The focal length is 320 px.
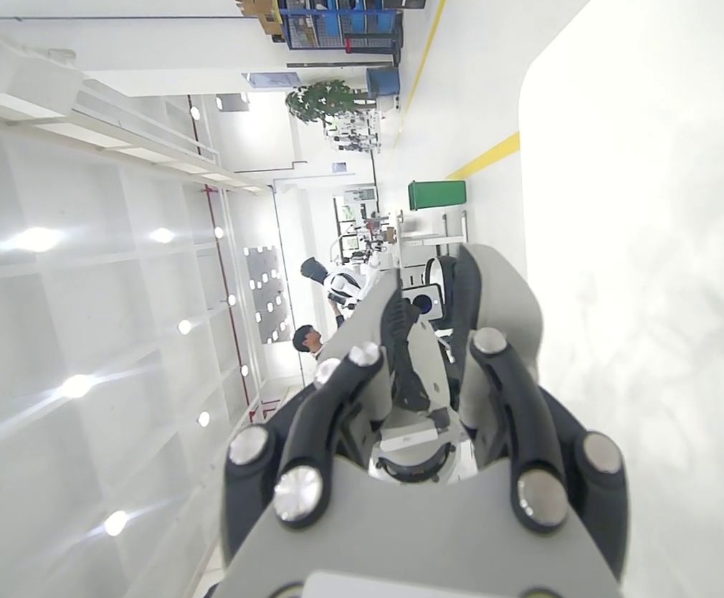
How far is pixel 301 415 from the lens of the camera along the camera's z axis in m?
0.080

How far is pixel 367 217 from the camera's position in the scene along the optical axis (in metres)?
6.966

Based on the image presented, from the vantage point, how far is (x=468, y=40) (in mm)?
2024

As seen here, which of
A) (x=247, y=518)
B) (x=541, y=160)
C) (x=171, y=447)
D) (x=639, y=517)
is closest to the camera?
(x=247, y=518)

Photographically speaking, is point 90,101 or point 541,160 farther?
point 90,101

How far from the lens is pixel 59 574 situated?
4551mm

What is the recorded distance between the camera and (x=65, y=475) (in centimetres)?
473.2

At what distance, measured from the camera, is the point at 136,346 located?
5.657m

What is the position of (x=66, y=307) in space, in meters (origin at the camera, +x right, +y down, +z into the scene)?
(-3.624, 0.053, 4.898)

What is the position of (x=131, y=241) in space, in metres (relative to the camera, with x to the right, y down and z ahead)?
(-3.532, -0.976, 5.818)

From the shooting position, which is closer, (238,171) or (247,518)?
(247,518)

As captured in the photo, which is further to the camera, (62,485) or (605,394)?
(62,485)

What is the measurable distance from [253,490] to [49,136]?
6.572 m

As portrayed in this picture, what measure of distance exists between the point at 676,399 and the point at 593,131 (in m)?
0.249

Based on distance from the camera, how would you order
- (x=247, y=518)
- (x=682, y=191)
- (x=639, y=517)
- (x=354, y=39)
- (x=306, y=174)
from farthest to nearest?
(x=306, y=174), (x=354, y=39), (x=639, y=517), (x=682, y=191), (x=247, y=518)

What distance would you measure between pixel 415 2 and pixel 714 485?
13.325ft

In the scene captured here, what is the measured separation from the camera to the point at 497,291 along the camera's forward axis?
0.303 feet

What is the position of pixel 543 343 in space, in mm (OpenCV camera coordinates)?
(256, 63, 415)

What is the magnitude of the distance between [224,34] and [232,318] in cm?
530.0

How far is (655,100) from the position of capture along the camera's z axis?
0.625 feet

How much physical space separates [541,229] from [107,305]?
620.2cm

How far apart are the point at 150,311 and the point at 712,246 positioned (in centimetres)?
677.1

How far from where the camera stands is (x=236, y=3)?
4.037 m
